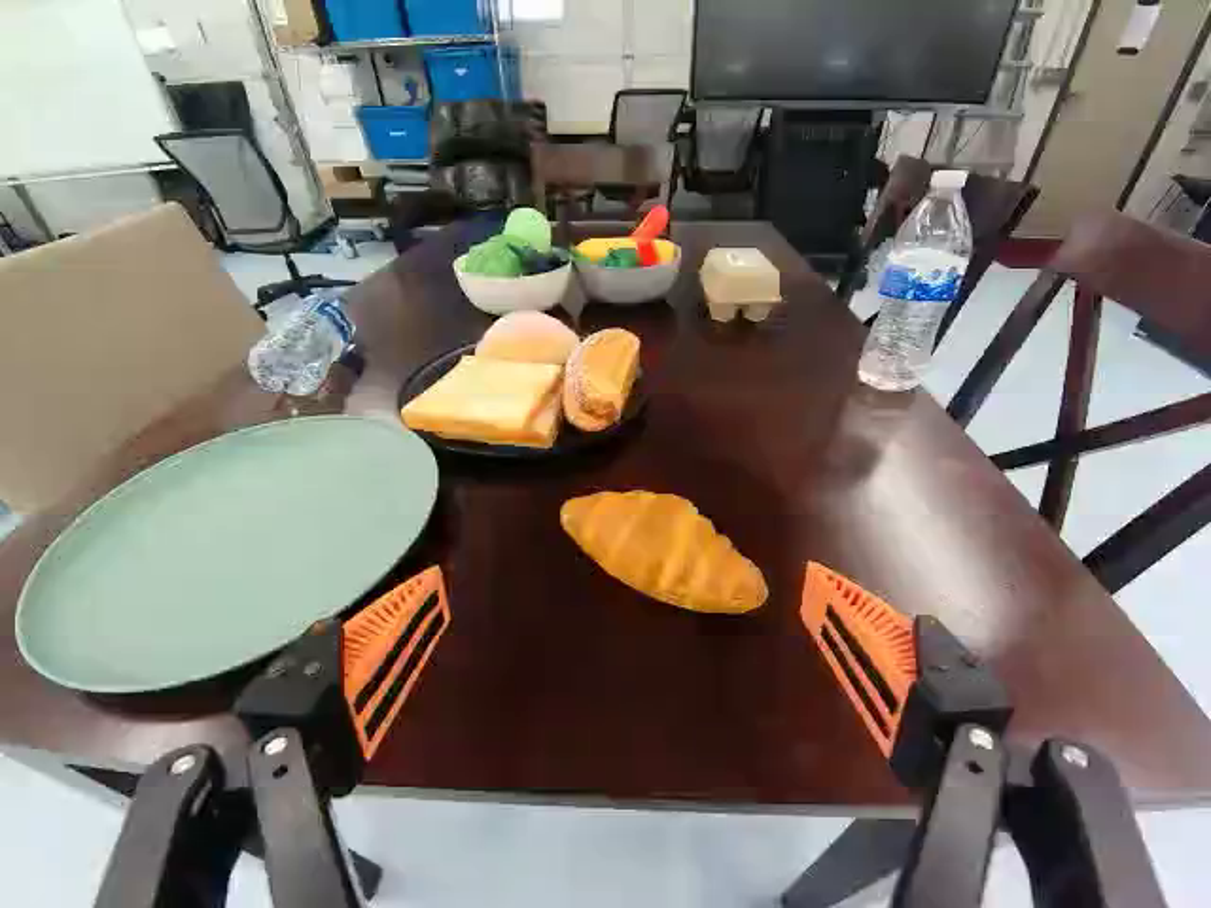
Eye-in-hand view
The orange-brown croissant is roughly 63 millimetres across.
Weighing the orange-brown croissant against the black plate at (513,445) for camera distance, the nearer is the orange-brown croissant.
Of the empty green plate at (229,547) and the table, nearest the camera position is the empty green plate.
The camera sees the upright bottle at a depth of 410 millimetres.
